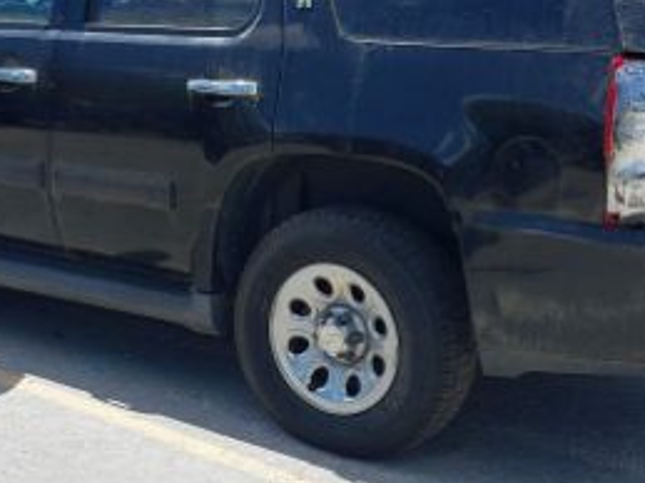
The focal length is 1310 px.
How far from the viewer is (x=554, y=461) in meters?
4.46

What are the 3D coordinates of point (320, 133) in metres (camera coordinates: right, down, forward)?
(-0.01, -0.34, 4.16)

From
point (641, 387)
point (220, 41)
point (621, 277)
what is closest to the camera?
point (621, 277)

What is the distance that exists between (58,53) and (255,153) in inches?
38.7

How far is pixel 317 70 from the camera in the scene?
4185mm

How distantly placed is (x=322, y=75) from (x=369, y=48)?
179 mm

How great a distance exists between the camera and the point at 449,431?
466 cm

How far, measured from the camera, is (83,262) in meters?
4.95

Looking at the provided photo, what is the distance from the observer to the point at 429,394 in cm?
411

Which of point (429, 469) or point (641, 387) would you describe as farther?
point (641, 387)

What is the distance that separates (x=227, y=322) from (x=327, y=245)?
2.21 ft

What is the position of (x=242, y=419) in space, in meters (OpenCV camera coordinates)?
(-0.29, 0.63, 4.69)

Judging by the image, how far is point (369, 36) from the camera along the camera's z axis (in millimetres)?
4130

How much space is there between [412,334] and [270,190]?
0.79m

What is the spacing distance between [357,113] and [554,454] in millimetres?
1377

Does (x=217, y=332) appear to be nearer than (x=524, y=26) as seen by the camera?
No

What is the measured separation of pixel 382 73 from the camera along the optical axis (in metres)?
4.07

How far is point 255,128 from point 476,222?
0.84 m

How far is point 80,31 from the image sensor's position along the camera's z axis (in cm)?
478

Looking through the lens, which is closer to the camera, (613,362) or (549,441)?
(613,362)

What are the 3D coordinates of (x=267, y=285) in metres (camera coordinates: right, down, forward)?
(-0.18, 0.14, 4.38)

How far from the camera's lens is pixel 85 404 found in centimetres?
476

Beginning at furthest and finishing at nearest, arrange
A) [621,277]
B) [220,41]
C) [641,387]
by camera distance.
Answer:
[641,387] > [220,41] > [621,277]
